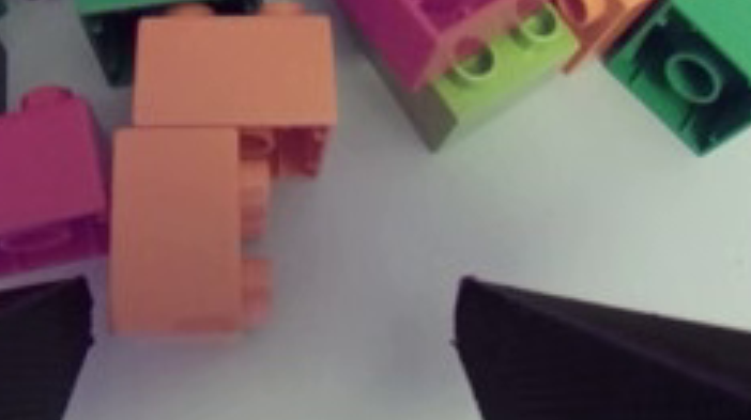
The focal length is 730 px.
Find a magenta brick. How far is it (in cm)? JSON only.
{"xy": [8, 177], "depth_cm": 10.7}
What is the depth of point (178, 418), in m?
0.123
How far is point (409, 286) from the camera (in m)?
0.134
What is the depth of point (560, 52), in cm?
13.1
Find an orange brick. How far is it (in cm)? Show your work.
Pixel: (178, 235)
Opposite edges: (178, 129), (178, 331)
Size in pixels = 331 - 129 = 202 px
Real size ≈ 3.0 cm
Depth = focal length × real size / size in pixels = 730 × 3.0 / 202 = 10.8 cm
